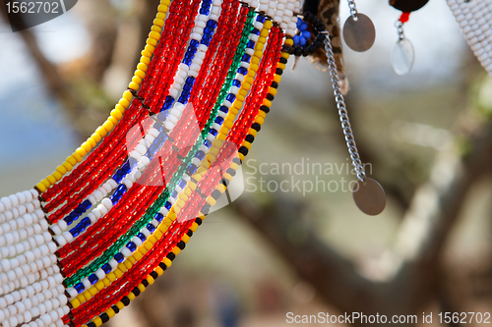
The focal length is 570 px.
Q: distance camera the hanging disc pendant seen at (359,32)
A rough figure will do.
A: It's 189 mm away.
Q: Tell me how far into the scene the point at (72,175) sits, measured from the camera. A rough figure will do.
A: I'd estimate 166 mm.
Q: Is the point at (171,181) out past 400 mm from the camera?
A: nope
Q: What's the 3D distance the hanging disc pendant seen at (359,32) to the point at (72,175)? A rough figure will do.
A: Roughly 103 mm in a straight line.
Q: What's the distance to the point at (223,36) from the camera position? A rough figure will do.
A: I'd estimate 176 mm.
